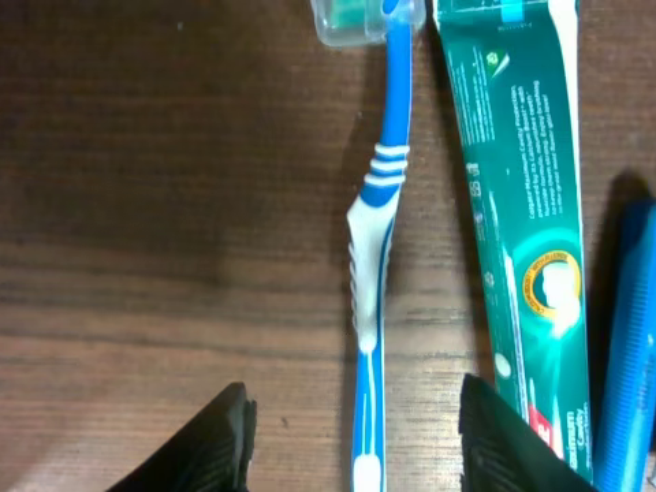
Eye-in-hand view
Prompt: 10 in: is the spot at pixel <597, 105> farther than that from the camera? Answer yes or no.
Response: No.

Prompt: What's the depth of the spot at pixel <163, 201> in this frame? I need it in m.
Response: Close to 0.116 m.

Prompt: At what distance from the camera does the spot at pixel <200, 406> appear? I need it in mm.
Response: It's 130 mm away.

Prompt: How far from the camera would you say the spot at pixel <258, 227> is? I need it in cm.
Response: 11.7 cm.

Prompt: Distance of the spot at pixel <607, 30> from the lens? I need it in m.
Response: Somewhere near 0.104 m.

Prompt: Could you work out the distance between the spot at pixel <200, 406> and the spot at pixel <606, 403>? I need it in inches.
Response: I'd say 4.4 in.

